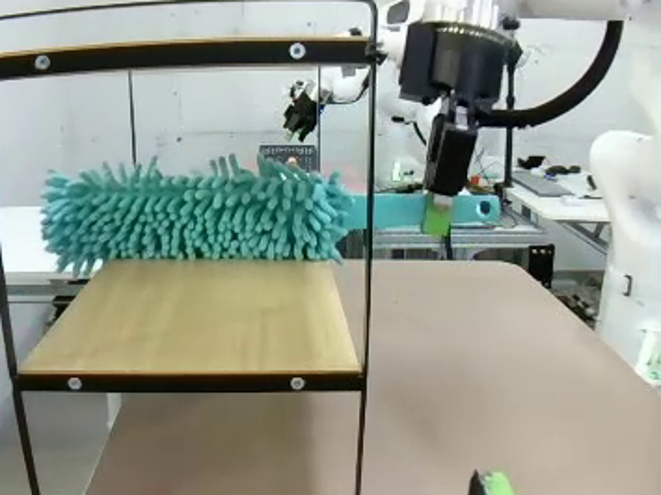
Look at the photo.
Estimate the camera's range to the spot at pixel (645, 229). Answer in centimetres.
101.1 centimetres
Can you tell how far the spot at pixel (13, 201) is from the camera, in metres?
2.518 metres
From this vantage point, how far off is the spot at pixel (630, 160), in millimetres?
1007 millimetres
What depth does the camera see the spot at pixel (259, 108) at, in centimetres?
358.4 centimetres
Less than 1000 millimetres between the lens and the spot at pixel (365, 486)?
yes
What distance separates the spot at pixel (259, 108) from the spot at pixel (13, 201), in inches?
59.1 inches
